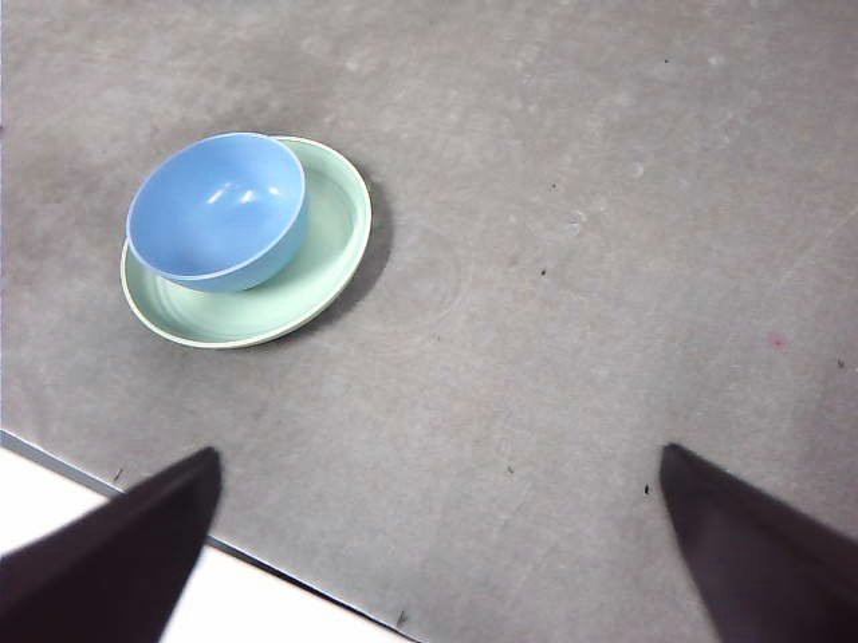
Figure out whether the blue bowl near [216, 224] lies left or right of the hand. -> left
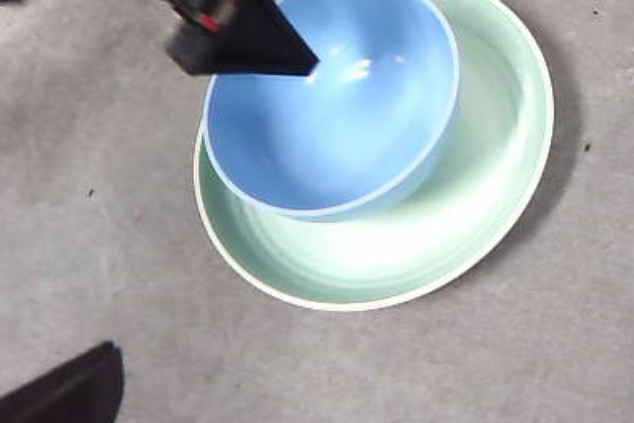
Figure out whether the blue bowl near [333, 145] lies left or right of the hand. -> left
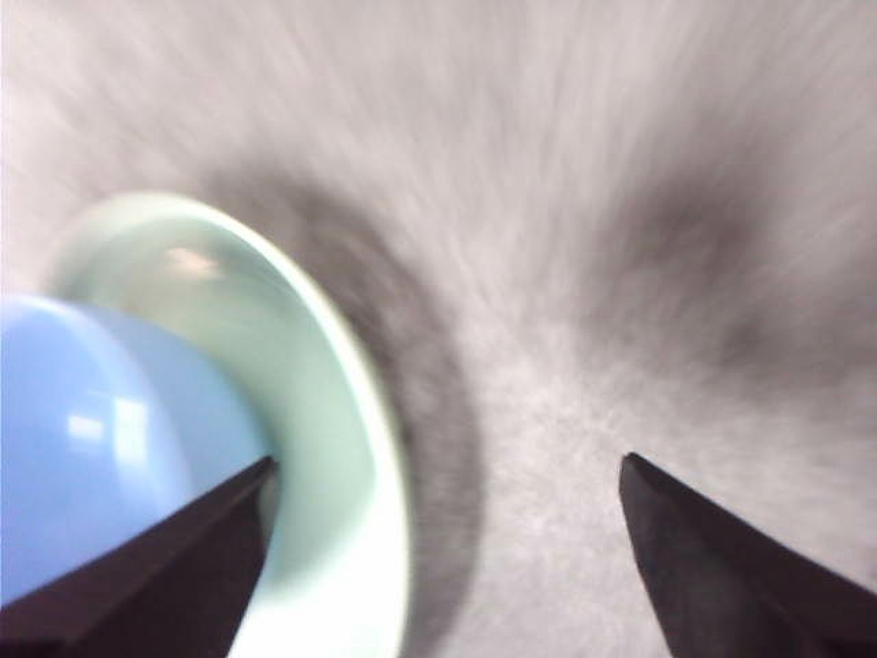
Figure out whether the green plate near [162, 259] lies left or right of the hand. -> left
